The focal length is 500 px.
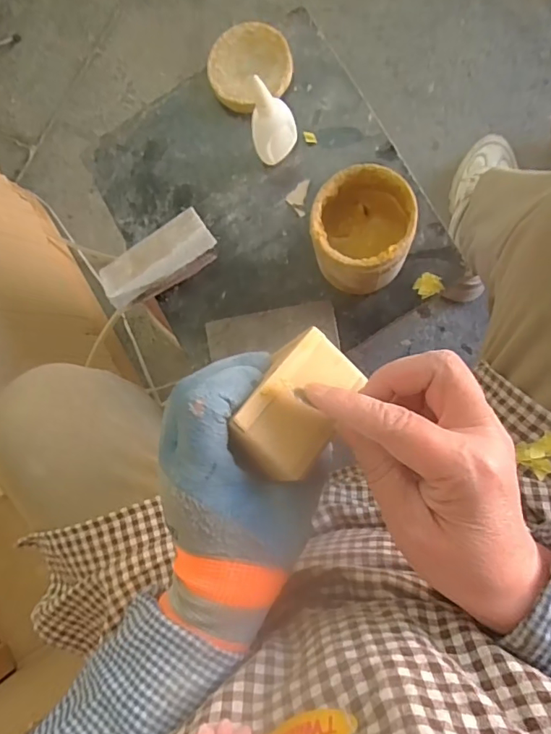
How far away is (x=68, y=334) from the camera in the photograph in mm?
763

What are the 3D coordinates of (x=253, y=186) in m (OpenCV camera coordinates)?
(-0.022, -0.180, 0.494)

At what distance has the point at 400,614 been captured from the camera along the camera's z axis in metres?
0.26

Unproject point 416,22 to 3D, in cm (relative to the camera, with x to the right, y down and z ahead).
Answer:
(24.3, -59.5, 85.4)

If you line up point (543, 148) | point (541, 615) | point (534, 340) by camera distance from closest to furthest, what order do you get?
point (541, 615) → point (534, 340) → point (543, 148)

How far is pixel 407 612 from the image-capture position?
26.9cm

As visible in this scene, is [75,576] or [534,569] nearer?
[534,569]

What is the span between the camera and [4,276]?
0.71 metres

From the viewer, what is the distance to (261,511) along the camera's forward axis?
0.855 ft

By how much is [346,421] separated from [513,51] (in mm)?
880

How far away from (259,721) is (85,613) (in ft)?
0.89

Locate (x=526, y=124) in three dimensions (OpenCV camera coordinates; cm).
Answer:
(40.8, -39.4, 80.6)

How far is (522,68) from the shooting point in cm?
81.7

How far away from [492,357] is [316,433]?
233 mm

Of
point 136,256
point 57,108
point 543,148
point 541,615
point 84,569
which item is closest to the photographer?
point 541,615

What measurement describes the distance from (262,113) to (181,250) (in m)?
0.14

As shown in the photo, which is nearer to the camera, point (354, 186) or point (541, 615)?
point (541, 615)

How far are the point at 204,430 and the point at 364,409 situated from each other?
7.9 centimetres

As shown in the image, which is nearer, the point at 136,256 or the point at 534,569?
the point at 534,569

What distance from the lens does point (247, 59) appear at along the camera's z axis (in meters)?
0.49

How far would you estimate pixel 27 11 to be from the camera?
0.98 meters

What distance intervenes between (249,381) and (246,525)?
76 millimetres

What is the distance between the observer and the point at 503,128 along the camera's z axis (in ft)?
2.69
